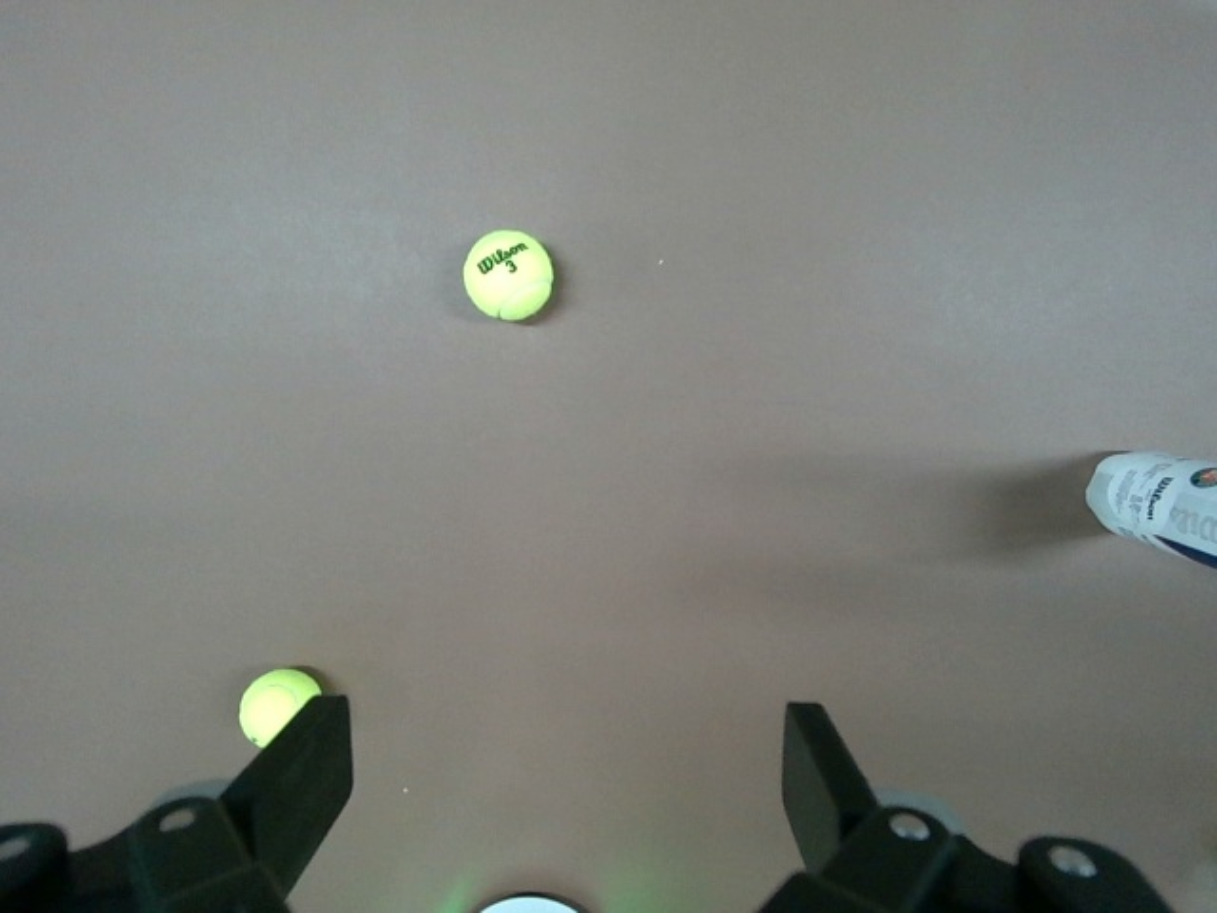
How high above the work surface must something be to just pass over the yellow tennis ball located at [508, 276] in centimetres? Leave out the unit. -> 5.8
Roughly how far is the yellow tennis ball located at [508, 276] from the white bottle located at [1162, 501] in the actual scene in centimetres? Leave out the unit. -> 51.9
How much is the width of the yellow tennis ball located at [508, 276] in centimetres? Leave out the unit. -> 6.7
